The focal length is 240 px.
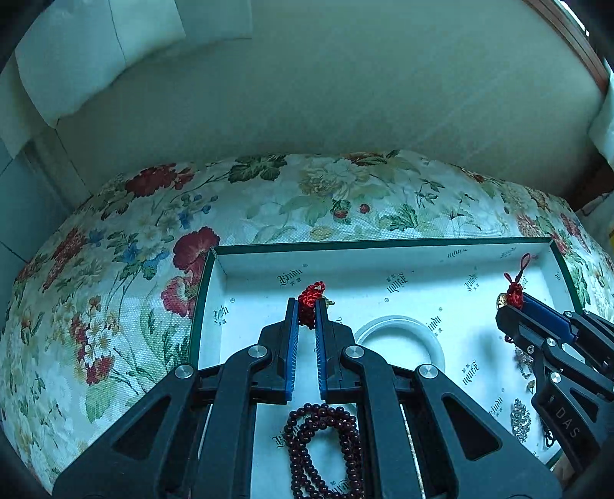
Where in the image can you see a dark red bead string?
(326, 441)

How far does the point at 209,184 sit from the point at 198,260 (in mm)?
110

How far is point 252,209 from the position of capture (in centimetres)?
23.2

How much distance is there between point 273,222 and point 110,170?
0.358m

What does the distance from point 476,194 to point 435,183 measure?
2.50 inches

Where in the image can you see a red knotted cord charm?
[310,298]

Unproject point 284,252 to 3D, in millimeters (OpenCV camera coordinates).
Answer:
(-13, 3, 146)

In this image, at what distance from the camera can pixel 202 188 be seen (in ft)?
0.839

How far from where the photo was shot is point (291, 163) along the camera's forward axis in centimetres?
27.8

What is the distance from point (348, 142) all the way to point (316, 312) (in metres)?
0.299

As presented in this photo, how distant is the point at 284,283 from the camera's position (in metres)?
0.164

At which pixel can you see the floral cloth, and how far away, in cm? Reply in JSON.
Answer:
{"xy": [115, 288], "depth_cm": 16.4}

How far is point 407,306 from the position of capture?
0.506 ft

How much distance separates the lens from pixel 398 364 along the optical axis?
131 mm

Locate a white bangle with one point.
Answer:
[399, 338]

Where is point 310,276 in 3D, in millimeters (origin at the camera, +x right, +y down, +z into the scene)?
(3, 20, 163)

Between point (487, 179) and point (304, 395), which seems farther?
point (487, 179)

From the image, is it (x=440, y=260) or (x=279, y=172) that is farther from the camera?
(x=279, y=172)

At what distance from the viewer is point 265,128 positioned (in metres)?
0.303

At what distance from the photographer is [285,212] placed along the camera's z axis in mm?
228

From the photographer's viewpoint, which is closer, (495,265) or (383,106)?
(495,265)
